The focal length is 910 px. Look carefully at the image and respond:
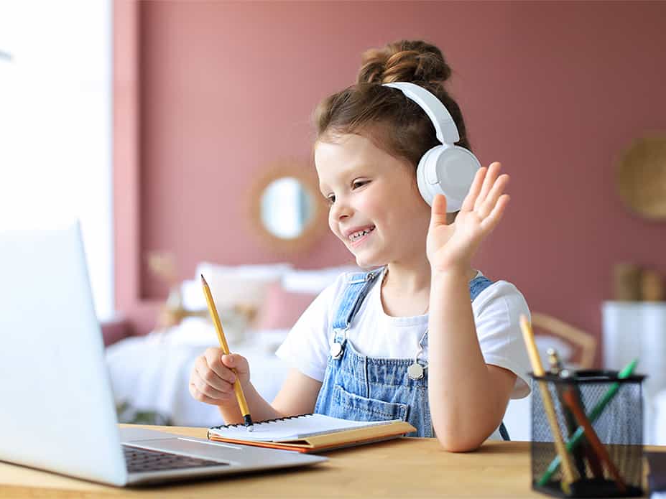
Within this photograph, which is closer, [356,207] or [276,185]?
[356,207]

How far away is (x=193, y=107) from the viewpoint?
20.4ft

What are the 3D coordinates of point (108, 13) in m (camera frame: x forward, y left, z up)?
(6.20, 1.52, 1.60)

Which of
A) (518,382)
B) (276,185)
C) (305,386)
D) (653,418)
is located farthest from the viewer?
(276,185)

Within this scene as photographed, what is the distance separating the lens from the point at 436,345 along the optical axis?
101cm

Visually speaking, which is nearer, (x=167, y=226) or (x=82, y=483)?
(x=82, y=483)

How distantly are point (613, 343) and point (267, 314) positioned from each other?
6.77 feet

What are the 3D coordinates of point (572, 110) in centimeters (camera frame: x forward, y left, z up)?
(569, -149, 86)

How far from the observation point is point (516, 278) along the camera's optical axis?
5.71 m

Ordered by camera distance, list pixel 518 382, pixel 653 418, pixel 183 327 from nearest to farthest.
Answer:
pixel 518 382 → pixel 653 418 → pixel 183 327

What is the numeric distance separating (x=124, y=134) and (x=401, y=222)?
17.0 feet

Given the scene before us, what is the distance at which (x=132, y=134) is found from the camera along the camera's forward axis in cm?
619

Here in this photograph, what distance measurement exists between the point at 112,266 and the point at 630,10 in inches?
147

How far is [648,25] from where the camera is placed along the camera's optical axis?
563 cm

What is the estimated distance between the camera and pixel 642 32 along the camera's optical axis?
18.5ft

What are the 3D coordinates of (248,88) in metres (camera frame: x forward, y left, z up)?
(6.14, 0.57, 1.08)

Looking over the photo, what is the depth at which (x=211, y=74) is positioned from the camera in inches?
244

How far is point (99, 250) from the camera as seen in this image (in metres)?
6.23

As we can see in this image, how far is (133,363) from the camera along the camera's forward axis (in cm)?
398

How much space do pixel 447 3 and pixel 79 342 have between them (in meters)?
5.43

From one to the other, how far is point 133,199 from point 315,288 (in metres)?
1.62

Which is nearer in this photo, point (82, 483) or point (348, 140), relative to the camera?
point (82, 483)

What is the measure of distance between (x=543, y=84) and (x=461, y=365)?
5.00m
